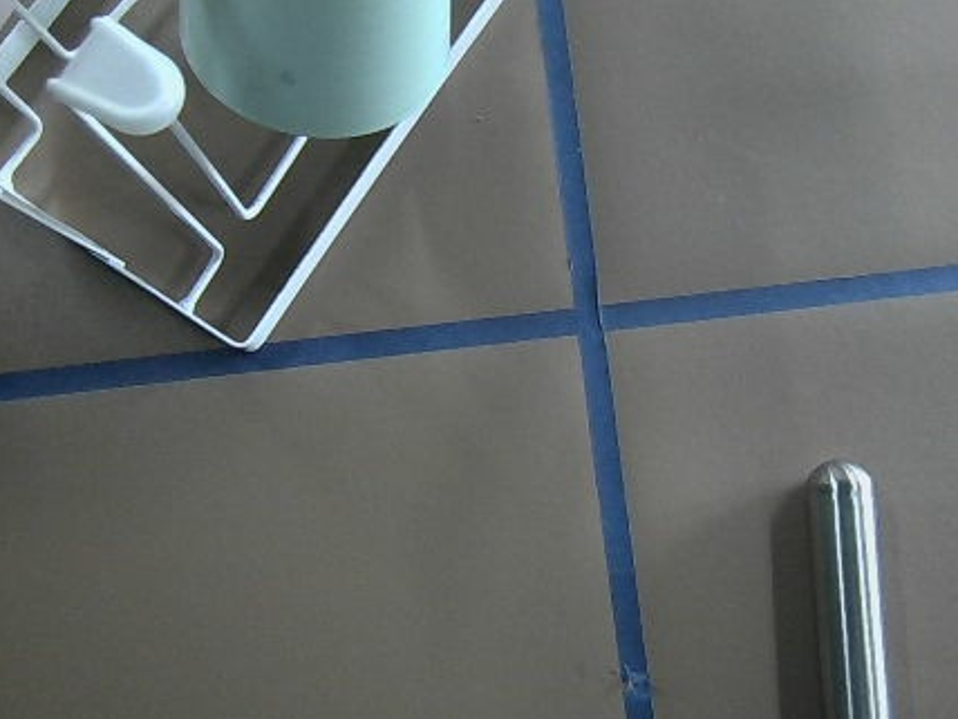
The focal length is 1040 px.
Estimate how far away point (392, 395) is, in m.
0.377
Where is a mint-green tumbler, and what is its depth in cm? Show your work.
Location: (314, 7)
Endpoints: (182, 13), (448, 13)
Span in the image = 448 − 182 = 266 px
Actual span ≈ 6.9 cm
Depth = focal length × actual span ÷ span in the image = 1040 × 6.9 ÷ 266 = 27.0 cm
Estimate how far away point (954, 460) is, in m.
0.389
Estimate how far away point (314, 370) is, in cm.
37.5
